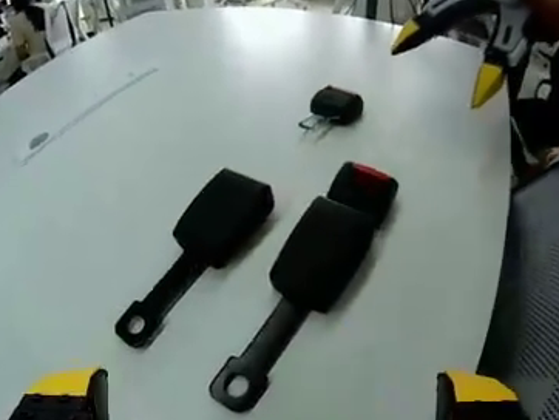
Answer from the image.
Input: Camera-to-spot at 482,135 range?
Output: 0.327 m.
Input: I want to know how far the spot at 88,226 is from the spot at 215,250.
Output: 0.134 m.
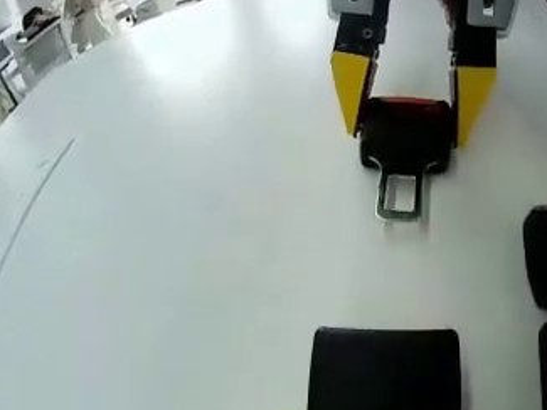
Input: Camera-to-spot at 355,251 range?
Output: 0.160 m.
Input: I want to know how far the spot at 480,399 is from the spot at 534,357.
Output: 0.030 m.
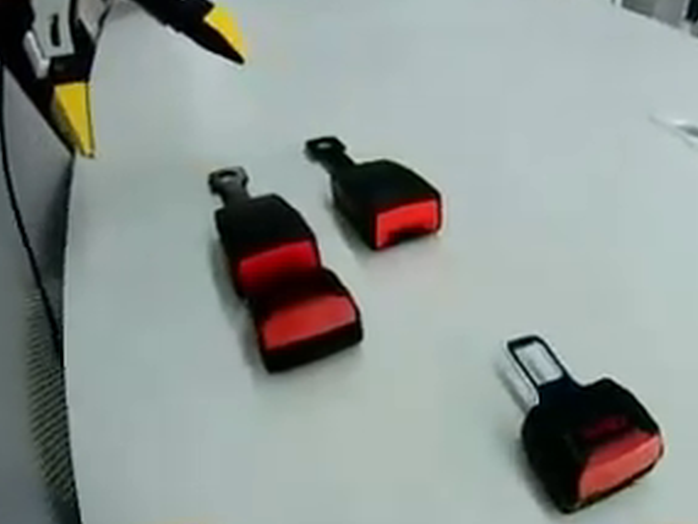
Input: Camera-to-spot at 437,522 range?
Output: 0.190 m.
Input: I want to know how far the spot at 437,522 is from the spot at 584,214.
Output: 0.268 m.
